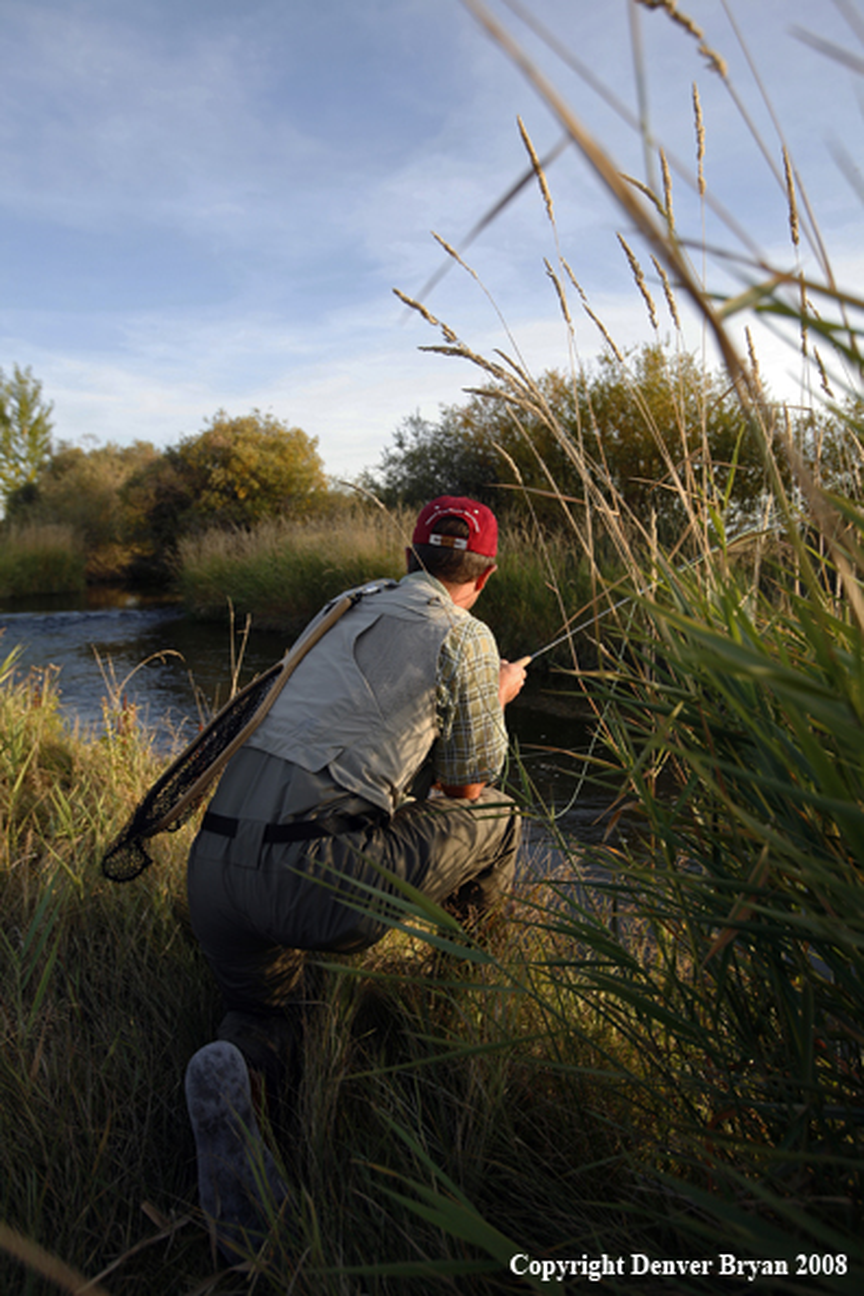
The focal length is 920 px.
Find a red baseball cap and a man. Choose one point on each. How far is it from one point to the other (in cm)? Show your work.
Red baseball cap: at (470, 516), depth ≈ 179.7 cm
Man: at (350, 823), depth ≈ 152.7 cm
Gap across the image ≈ 58.9 cm
Depth gap = 179.7 − 152.7 = 27.0 cm
Straight-line distance = √(gap across the image² + depth gap²) = √(58.9² + 27.0²) = 64.8 cm
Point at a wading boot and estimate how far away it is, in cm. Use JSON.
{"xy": [230, 1150], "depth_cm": 124.2}
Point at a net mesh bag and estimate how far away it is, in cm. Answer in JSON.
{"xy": [214, 751], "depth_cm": 163.2}
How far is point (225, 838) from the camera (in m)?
1.483
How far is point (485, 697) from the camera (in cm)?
170.3
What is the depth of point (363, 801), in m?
1.546
